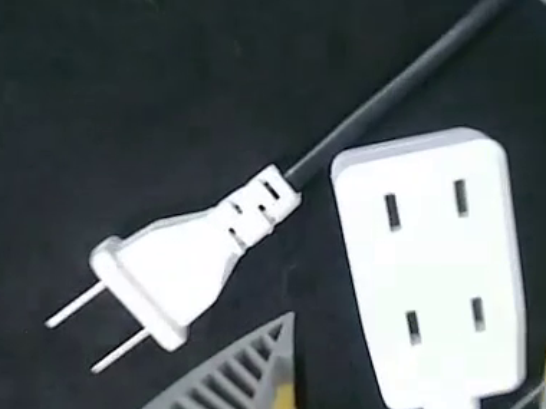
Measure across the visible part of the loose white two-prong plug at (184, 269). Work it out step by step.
Actual span ~ 2.0 cm
Opposite edges: (138, 231), (217, 296)
Apparent span = sqrt((217 - 138)**2 + (296 - 231)**2) = 102 px
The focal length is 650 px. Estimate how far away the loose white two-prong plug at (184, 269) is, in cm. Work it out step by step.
Distance = focal length * actual span / apparent span = 650 * 2.0 / 102 = 12.7 cm
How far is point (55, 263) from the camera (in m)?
0.136
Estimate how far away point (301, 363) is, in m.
0.134
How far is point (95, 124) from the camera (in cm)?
12.9
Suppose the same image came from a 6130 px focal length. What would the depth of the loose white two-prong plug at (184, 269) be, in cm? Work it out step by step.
Distance = focal length * actual span / apparent span = 6130 * 2.0 / 102 = 120.2 cm
